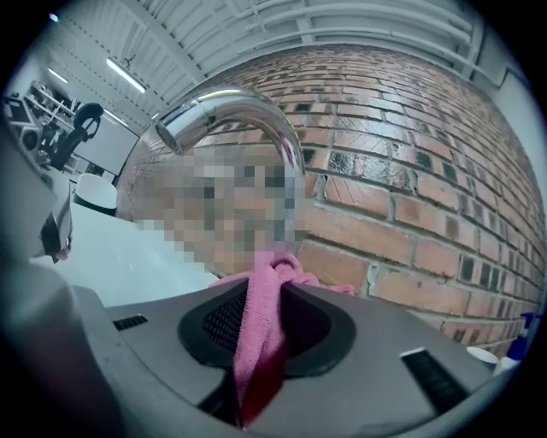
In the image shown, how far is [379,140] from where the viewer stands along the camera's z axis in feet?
0.637

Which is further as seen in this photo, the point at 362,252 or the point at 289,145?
the point at 362,252

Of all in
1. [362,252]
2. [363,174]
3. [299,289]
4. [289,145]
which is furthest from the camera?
[363,174]

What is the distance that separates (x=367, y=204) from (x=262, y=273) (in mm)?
196

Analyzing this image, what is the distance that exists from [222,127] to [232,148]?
0.154 m

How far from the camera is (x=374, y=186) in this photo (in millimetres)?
182

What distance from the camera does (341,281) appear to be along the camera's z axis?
0.167m

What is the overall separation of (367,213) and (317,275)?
12.6cm

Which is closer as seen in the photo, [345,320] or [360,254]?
[345,320]

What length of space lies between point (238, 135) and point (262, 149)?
0.123 m

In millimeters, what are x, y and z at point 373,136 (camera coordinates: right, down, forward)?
(219, -171, 200)

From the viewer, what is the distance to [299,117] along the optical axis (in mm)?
281

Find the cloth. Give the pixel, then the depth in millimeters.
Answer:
(263, 322), 75 millimeters

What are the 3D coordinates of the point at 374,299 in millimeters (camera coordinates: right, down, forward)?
(156, 122, 140)

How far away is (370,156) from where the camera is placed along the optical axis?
0.195 meters

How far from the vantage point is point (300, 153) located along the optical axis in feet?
0.382

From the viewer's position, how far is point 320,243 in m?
0.193

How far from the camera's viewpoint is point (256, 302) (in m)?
0.081
